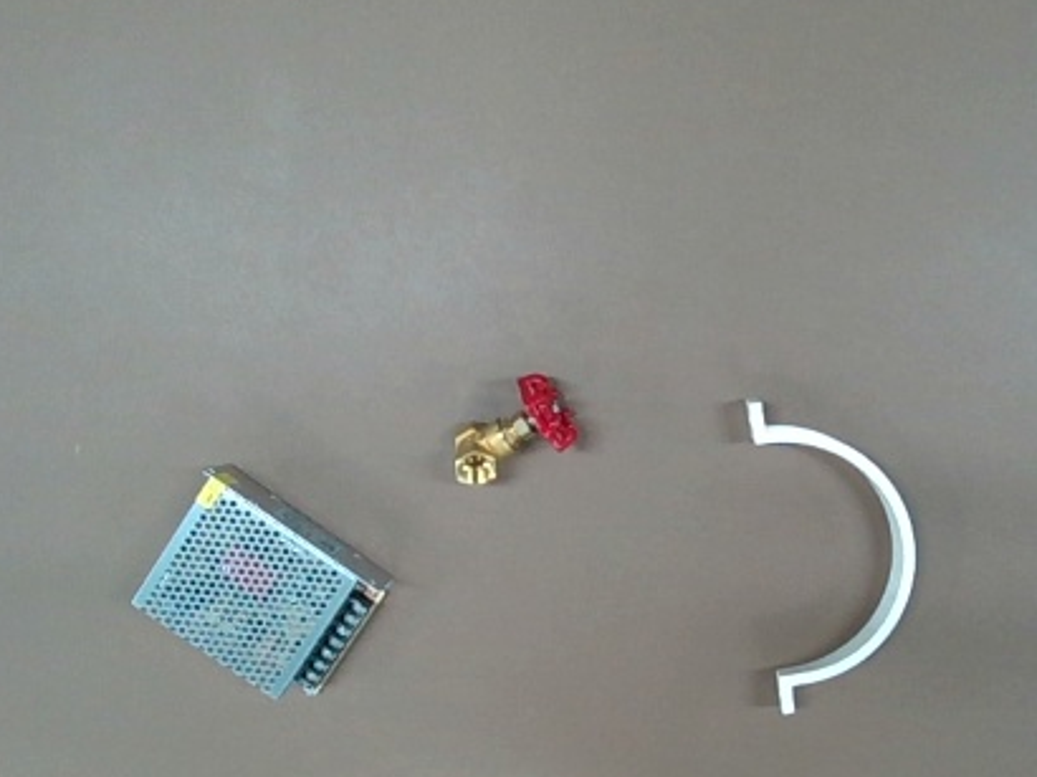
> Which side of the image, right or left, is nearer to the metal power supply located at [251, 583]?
left
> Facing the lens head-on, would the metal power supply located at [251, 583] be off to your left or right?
right
